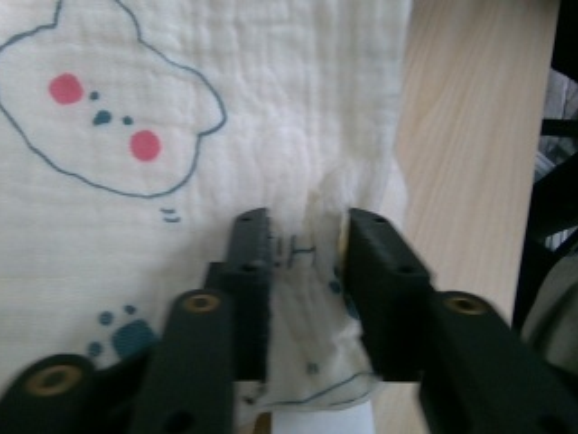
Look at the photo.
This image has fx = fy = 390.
distance camera to the spot at <483, 250> (meters) = 0.159
d(the spot at <246, 377>, the spot at <280, 56>) (meters) = 0.096
closest to lens, the spot at <329, 339> or the spot at <418, 46> = spot at <329, 339>
